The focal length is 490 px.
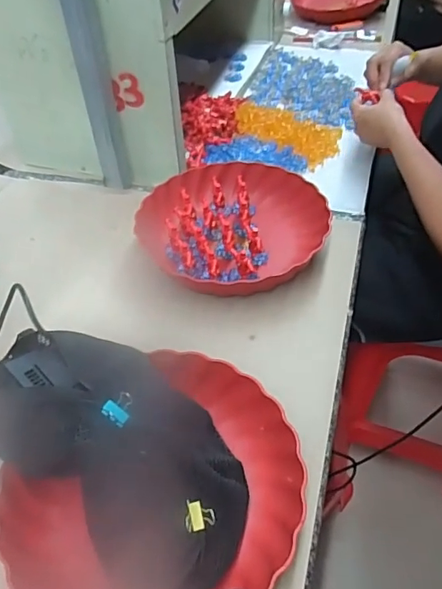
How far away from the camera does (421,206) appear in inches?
25.22

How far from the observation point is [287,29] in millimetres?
1193

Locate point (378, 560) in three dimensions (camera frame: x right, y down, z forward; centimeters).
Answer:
(37.6, 63.2, 116.3)

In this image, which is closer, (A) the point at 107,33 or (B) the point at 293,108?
(A) the point at 107,33

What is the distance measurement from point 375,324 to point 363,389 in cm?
23.9

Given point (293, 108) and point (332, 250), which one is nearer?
point (332, 250)

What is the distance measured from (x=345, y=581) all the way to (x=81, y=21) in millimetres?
1253

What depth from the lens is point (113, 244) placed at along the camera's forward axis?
0.675m

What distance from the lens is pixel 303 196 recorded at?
2.220ft

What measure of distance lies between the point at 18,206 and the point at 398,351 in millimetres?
737

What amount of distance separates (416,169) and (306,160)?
0.187 meters

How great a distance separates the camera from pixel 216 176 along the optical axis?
711 mm

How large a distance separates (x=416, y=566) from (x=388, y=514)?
4.74 inches

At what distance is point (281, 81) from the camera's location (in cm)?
99.5

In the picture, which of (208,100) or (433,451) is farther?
(433,451)

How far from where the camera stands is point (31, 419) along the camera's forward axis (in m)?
0.389

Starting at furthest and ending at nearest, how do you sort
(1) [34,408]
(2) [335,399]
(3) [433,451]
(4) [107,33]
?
(3) [433,451] > (4) [107,33] > (2) [335,399] > (1) [34,408]

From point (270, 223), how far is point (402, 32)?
4.504 feet

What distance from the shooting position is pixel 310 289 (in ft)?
1.994

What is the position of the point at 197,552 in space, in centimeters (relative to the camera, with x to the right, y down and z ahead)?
(-1.9, 21.1, 39.9)

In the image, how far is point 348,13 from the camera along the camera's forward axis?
1.186m

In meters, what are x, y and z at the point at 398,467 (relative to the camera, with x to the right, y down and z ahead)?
(0.426, 0.414, 1.177)

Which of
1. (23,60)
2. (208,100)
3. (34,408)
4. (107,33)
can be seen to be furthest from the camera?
(208,100)
